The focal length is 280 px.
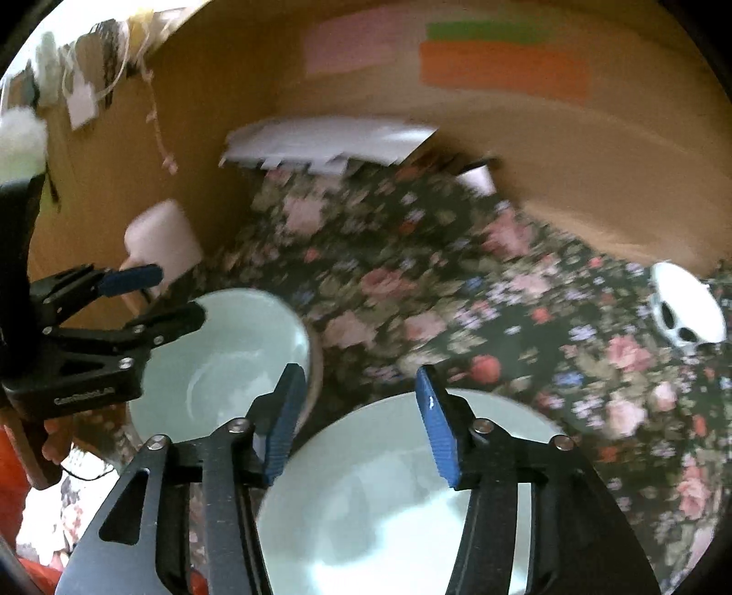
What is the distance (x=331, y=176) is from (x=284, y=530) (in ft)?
1.017

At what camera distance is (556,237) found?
0.276 m

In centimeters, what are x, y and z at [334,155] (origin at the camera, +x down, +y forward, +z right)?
(-13.3, 23.0, -2.1)

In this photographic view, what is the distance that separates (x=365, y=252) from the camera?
1.101ft

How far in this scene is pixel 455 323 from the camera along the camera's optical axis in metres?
0.249

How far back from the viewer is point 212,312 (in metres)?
0.216

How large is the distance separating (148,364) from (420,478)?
22.1 cm

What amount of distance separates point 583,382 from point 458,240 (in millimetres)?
195

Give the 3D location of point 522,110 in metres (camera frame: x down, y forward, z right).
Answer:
(-0.227, 0.231, 0.193)

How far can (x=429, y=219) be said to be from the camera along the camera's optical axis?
0.919ft

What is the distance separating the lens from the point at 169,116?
245 millimetres

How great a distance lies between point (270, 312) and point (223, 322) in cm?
4.9

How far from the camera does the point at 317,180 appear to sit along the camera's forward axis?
0.941 feet

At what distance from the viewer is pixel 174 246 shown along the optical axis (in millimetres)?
259

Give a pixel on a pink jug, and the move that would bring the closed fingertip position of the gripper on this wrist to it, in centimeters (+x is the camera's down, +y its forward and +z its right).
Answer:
(164, 243), offset (-10.1, 11.9, -20.9)

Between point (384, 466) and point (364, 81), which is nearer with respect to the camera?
point (384, 466)

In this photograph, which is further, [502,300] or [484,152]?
[484,152]

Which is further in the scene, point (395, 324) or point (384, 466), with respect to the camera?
point (395, 324)
